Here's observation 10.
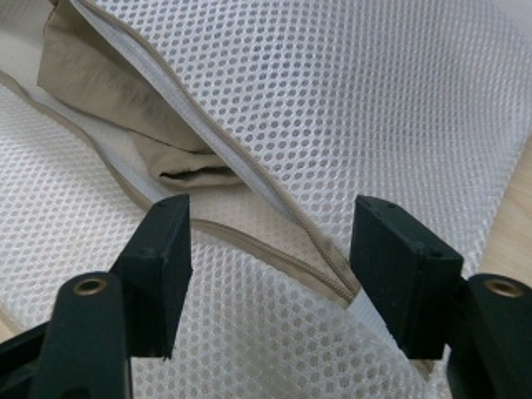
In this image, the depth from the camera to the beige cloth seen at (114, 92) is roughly 19 cm.
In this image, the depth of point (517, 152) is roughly 20 cm.
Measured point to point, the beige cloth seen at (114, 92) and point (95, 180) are 5 cm apart.
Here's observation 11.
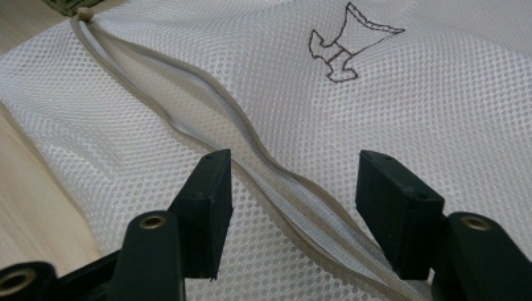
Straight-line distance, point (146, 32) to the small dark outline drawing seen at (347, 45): 14 cm.
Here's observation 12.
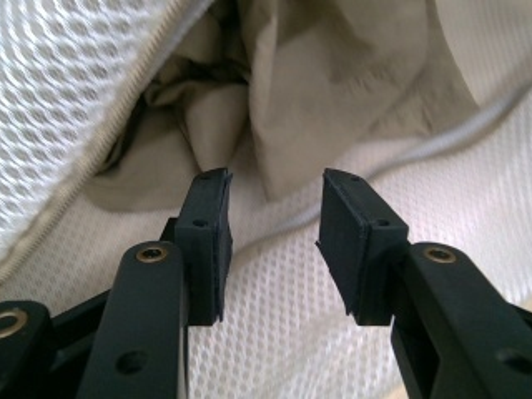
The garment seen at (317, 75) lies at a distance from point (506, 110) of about 11 cm.
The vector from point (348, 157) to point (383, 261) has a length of 10 cm.
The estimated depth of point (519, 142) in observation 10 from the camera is 20 cm.
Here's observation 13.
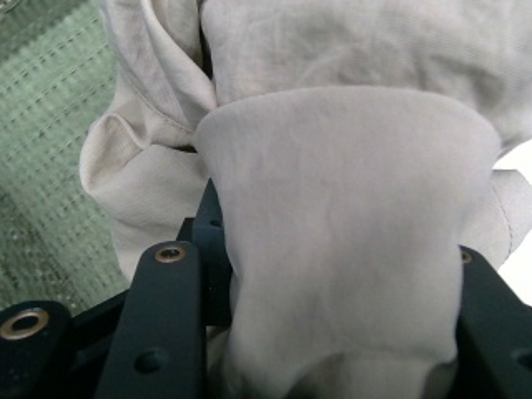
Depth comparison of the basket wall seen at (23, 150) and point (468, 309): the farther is the basket wall seen at (23, 150).
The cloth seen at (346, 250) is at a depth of 7 cm.
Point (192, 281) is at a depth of 7 cm.
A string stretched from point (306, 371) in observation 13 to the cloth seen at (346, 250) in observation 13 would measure 2 cm.
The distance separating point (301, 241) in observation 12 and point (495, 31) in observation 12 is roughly 19 cm.
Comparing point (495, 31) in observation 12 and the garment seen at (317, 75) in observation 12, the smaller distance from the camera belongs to the garment seen at (317, 75) in observation 12.
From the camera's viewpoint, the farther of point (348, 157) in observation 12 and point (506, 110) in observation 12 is point (506, 110) in observation 12.
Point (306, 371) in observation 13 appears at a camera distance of 6 cm.
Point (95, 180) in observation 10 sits 17 cm from the camera.
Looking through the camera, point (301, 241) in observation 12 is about 15 cm away.
